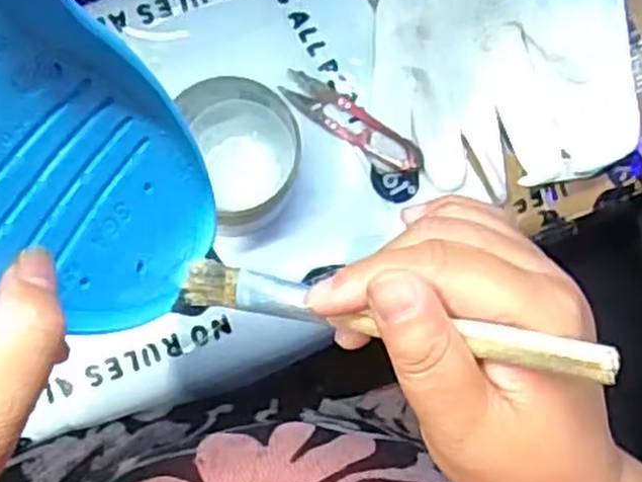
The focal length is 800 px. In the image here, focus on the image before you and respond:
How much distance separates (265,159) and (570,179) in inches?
7.77

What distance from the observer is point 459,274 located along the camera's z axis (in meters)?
0.242

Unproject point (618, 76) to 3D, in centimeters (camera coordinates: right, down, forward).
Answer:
(19.3, -10.6, 53.1)

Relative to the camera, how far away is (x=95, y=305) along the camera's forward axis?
28.0 centimetres

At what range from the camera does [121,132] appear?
26.4cm

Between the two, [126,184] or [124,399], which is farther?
[124,399]

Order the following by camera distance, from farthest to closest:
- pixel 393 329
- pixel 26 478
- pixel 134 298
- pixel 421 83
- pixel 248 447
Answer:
pixel 421 83, pixel 26 478, pixel 248 447, pixel 134 298, pixel 393 329

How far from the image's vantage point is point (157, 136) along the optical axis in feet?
0.903

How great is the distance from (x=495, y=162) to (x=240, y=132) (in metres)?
0.165

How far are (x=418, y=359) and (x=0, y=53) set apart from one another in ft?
0.466

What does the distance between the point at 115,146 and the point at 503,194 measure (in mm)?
312

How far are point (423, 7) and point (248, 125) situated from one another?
145mm

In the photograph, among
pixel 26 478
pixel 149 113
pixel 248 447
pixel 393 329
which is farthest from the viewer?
pixel 26 478

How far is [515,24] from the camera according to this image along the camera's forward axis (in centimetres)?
53.6

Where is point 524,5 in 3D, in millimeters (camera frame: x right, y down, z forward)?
(133, -154, 538)

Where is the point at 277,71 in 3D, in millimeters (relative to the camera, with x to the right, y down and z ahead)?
(-28, -109, 525)

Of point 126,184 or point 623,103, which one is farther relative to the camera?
point 623,103

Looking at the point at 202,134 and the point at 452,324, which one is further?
the point at 202,134

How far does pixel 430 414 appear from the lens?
0.240m

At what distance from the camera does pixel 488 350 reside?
0.239 metres

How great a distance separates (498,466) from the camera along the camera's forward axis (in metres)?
0.246

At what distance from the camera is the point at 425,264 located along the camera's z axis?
0.243m
